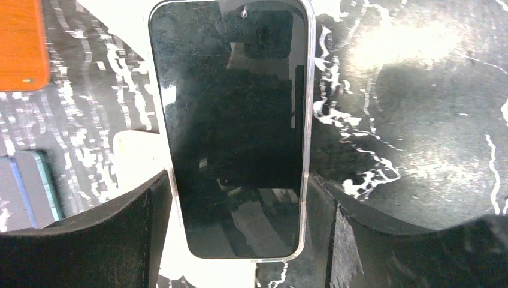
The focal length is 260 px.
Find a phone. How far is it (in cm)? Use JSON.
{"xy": [233, 45], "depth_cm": 11.5}
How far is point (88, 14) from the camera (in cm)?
25.1
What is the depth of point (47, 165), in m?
0.348
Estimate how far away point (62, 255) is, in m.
0.056
